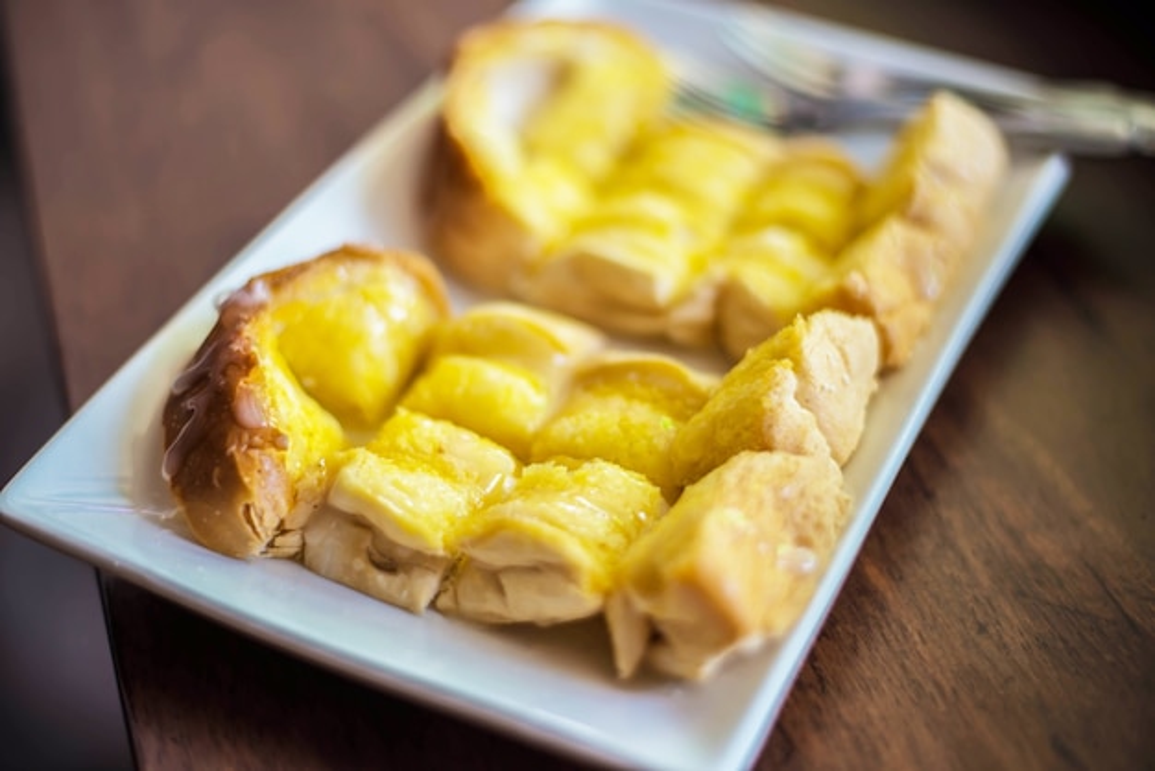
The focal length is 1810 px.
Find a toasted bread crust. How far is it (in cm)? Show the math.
Location: (246, 415)
Edge pixels: (202, 541), (338, 249)
Size in pixels = sqrt((338 - 202)^2 + (541 - 249)^2) = 322 px
True size ≈ 8.0 cm
Depth = focal length * true size / size in pixels = 1810 * 8.0 / 322 = 45.0 cm
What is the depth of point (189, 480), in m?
0.447
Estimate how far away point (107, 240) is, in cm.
58.0
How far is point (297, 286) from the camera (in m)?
0.489
